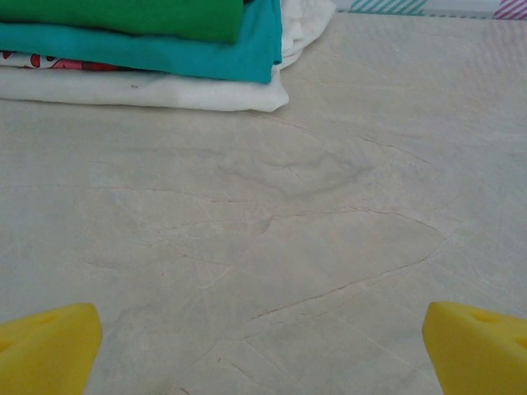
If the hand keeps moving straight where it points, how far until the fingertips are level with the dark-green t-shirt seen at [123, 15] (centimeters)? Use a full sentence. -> The approach depth from the fingertips to the dark-green t-shirt seen at [123, 15] is about 17.2 cm.
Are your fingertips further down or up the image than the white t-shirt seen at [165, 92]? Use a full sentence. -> In the image, the fingertips appear further down.
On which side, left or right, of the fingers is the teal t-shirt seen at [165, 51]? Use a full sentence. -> From the hand's current position, the teal t-shirt seen at [165, 51] is to the left.
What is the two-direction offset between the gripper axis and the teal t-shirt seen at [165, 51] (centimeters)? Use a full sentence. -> Aligning the claw with the teal t-shirt seen at [165, 51] in the gripper's frame takes 6.3 cm left and 6.7 cm up.
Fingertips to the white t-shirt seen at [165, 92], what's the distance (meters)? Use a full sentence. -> Right now, the white t-shirt seen at [165, 92] is 0.189 m from the gripper tips.
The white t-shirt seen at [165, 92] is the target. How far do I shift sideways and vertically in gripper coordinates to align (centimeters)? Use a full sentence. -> The in-plane displacement from the gripper axis to the white t-shirt seen at [165, 92] amounts to 6.7 cm left and 4.0 cm up.
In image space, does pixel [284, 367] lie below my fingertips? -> Yes.
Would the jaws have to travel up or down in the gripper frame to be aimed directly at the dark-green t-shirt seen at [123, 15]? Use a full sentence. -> To aim directly at the dark-green t-shirt seen at [123, 15], the end effector must shift, in its own frame, up.
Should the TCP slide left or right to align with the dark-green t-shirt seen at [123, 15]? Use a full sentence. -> To center on the dark-green t-shirt seen at [123, 15], the arm must translate left.
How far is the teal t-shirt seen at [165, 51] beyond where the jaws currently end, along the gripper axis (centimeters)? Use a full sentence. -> Measured along the approach axis, the fingertips are short of the teal t-shirt seen at [165, 51] by 17.0 cm.
